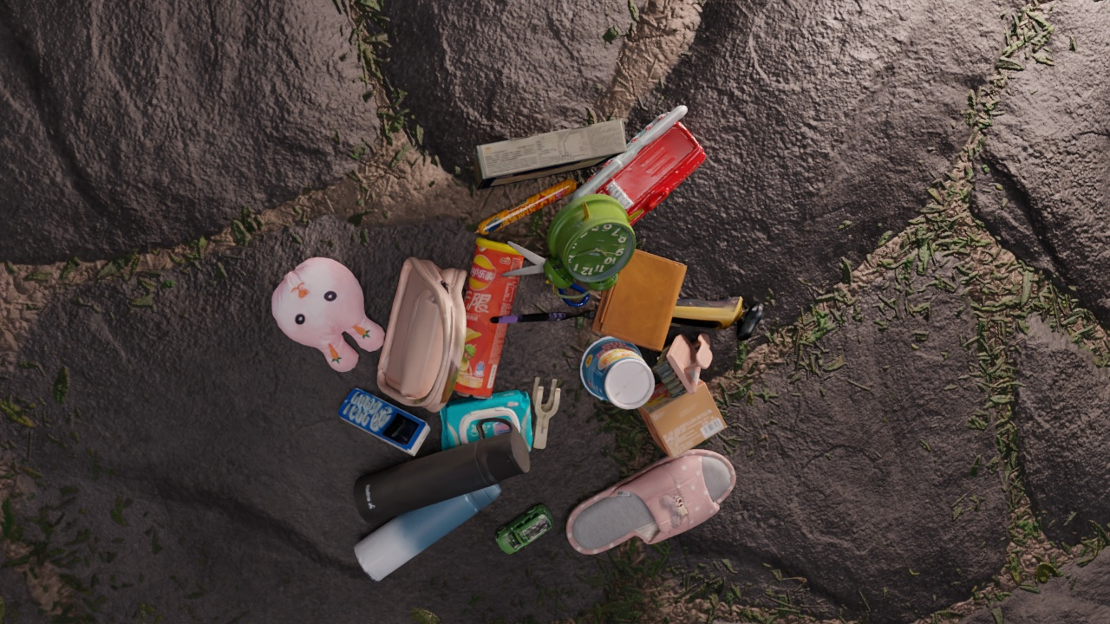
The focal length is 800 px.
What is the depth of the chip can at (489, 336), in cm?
110.9
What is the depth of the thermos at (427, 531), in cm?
114.2
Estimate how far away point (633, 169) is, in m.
1.051
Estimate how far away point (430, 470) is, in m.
1.065
